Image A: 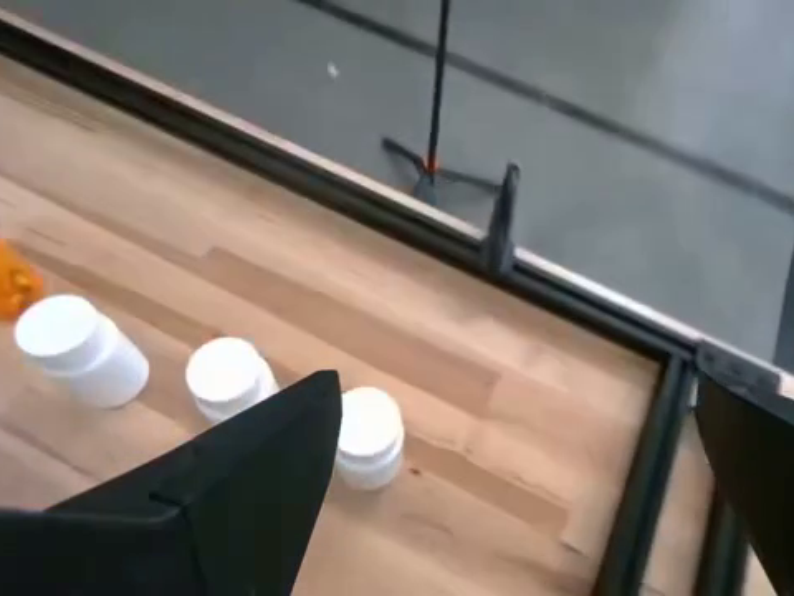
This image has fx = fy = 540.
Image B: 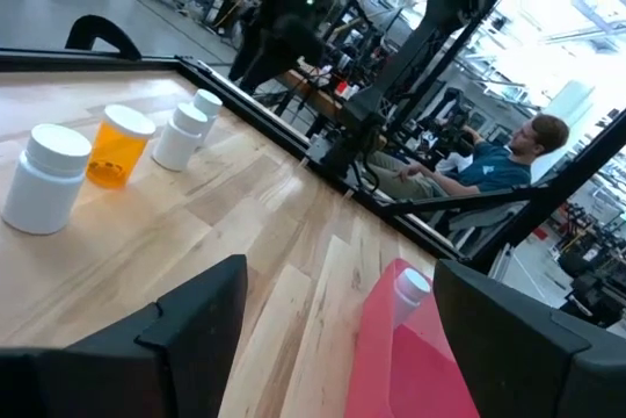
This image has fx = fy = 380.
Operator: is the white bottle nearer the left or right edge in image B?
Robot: left
